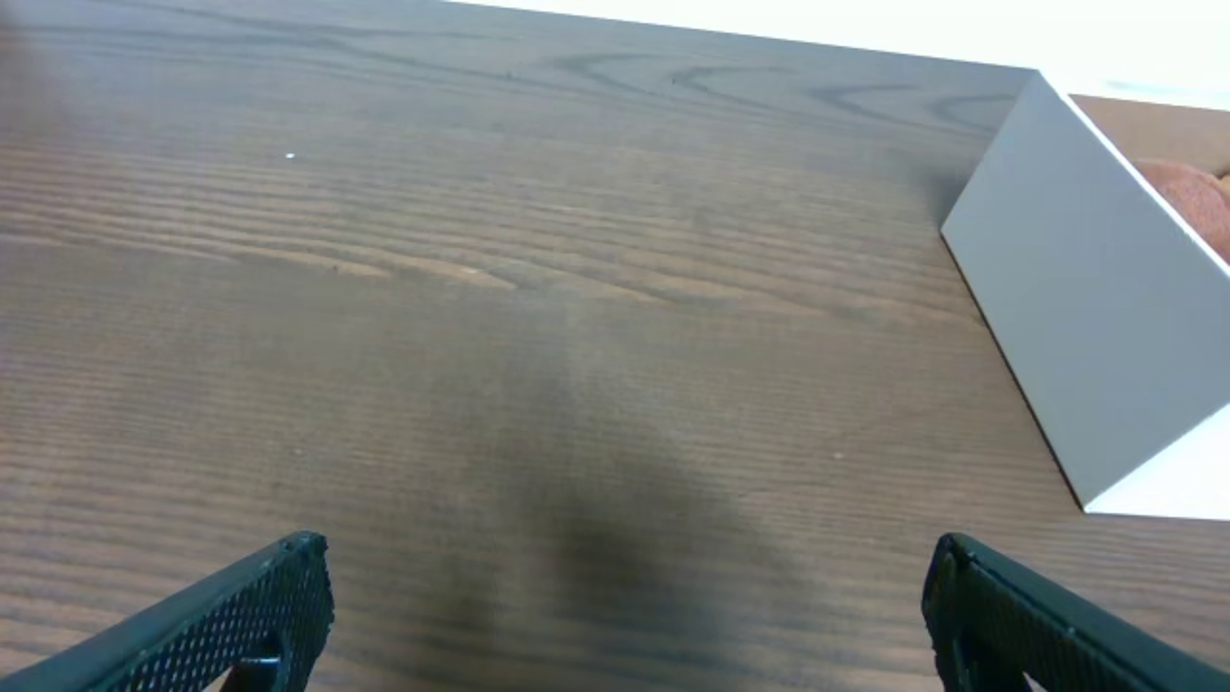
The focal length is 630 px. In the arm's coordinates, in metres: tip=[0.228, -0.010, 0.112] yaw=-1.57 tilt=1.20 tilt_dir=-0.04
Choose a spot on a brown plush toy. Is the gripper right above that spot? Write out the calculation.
Brown plush toy: at (1194, 191)
Spot straight below the gripper: below the image
Gap right in the image ≈ 0.238 m
Gap up in the image ≈ 0.180 m
Image right, in the arm's axes = (cos(yaw), sin(yaw)) = (cos(-1.57), sin(-1.57)) = (0.001, -1.000)
Image up, in the arm's axes = (-sin(yaw), cos(yaw)) = (1.000, 0.001)
Move = gap right * image right + gap up * image up = 0.238 * (0.001, -1.000) + 0.180 * (1.000, 0.001) = (0.180, -0.238) m
Goal = tip + move = (0.228, -0.010) + (0.180, -0.238) = (0.408, -0.248) m
Distance to move = sqrt(0.180^2 + (-0.238)^2) = 0.298 m
Lined up (within 0.02 m)? 0.298 >= 0.02, so no
